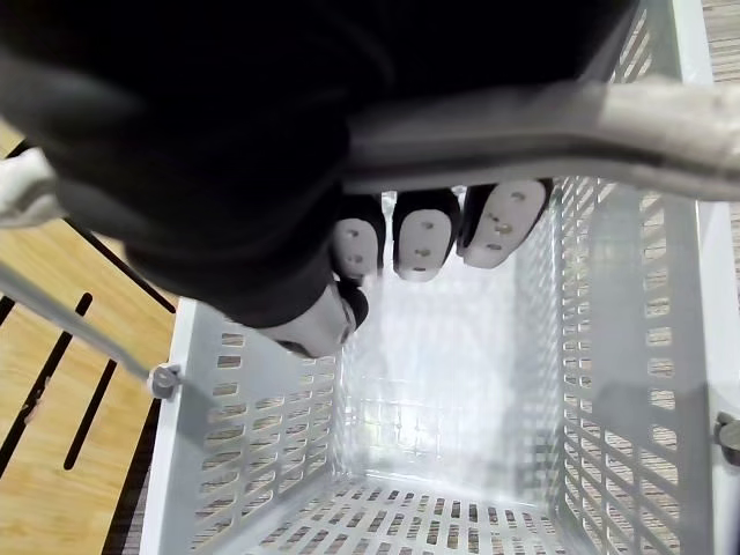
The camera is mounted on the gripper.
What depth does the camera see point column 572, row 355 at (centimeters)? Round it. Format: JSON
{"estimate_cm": 27}
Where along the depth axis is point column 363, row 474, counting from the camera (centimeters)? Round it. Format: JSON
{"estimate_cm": 34}
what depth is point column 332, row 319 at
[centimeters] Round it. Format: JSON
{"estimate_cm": 10}
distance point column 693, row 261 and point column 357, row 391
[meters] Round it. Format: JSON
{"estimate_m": 0.28}
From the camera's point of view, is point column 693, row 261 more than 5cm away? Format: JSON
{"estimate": true}
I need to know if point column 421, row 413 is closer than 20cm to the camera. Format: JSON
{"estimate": false}
